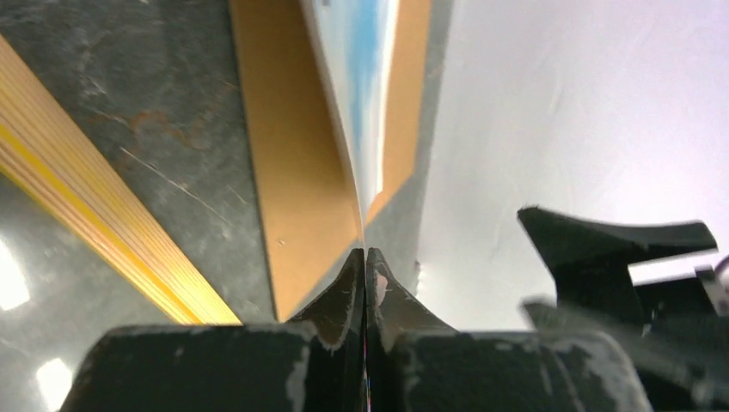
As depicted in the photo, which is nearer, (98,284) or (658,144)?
(98,284)

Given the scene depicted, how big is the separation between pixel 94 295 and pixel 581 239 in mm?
281

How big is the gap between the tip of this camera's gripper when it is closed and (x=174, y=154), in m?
0.099

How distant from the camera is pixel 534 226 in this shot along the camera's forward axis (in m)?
0.259

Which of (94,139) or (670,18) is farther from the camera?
(670,18)

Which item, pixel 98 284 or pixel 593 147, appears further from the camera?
pixel 593 147

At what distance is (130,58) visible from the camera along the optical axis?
0.139 m

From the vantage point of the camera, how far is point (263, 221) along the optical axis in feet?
0.786

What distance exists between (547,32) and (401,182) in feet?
0.955

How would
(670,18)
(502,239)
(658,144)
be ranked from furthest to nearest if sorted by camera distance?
(502,239) > (658,144) > (670,18)

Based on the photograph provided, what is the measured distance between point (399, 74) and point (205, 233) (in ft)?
0.868

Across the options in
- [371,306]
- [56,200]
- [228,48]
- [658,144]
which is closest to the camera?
[371,306]

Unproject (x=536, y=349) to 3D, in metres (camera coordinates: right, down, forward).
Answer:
(0.015, 0.013, 0.033)

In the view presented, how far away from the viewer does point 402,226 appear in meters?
0.570

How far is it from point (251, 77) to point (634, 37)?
0.509 m

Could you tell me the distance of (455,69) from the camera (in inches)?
22.43

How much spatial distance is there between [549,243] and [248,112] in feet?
0.715

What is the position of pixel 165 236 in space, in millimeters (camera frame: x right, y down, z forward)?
(-94, 13, 170)

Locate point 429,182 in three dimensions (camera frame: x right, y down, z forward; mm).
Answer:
(106, -45, 669)

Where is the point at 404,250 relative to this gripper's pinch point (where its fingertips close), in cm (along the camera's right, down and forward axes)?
(5.8, 5.3, 46.8)

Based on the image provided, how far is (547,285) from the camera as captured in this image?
658 millimetres

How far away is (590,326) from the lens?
194mm

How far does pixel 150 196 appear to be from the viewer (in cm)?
16.2

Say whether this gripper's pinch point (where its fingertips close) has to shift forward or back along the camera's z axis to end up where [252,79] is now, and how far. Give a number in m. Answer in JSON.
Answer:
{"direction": "forward", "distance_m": 0.047}

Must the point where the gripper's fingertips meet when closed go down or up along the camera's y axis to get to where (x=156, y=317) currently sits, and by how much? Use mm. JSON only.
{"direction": "down", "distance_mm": 36}

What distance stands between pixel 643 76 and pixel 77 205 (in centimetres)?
60.7

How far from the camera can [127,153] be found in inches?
5.84
